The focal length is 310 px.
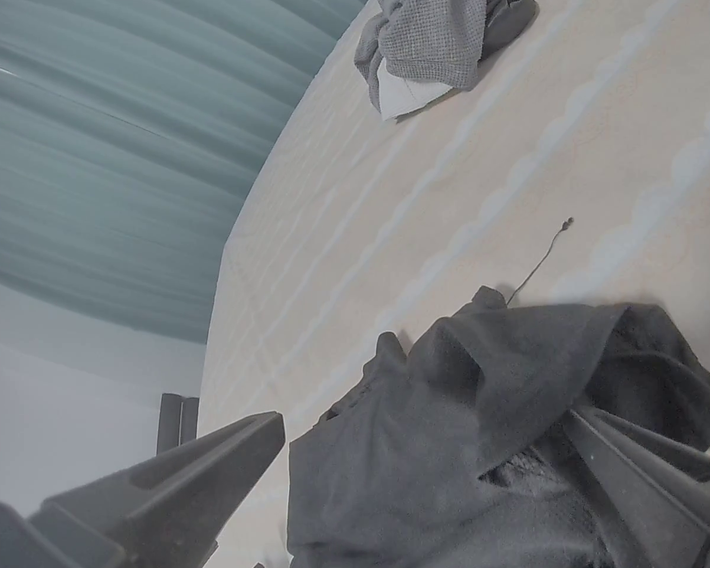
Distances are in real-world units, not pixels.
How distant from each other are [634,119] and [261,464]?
0.714ft

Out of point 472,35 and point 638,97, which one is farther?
point 472,35

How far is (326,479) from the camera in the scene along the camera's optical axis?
8.92 inches

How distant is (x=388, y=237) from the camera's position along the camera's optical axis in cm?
26.3

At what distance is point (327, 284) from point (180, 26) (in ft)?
4.831

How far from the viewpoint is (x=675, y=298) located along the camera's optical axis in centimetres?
7.9

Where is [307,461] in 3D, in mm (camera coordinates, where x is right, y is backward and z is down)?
(-46, -256, 157)

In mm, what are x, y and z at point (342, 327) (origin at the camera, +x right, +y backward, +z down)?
(-13, -292, 42)

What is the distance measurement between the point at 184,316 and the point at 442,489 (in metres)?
2.524

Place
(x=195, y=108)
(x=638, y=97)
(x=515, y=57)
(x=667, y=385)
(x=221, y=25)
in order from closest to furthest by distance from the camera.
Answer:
1. (x=667, y=385)
2. (x=638, y=97)
3. (x=515, y=57)
4. (x=221, y=25)
5. (x=195, y=108)

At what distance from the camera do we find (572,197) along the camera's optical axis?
5.04 inches

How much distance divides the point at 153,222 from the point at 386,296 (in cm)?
190.3

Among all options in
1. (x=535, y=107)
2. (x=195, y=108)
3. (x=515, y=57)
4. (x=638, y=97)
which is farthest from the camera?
(x=195, y=108)

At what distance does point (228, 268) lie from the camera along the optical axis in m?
1.122

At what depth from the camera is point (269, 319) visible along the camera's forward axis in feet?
1.635

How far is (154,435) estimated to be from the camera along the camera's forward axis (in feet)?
6.423

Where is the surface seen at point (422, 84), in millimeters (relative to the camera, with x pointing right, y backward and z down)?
(56, -241, -182)

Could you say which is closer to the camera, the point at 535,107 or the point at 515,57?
the point at 535,107

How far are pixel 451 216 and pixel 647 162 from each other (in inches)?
5.05

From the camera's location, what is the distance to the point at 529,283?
141 mm

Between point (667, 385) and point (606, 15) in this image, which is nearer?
point (667, 385)

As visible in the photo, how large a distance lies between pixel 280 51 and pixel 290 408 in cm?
143.7

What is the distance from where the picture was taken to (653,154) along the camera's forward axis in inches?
3.63
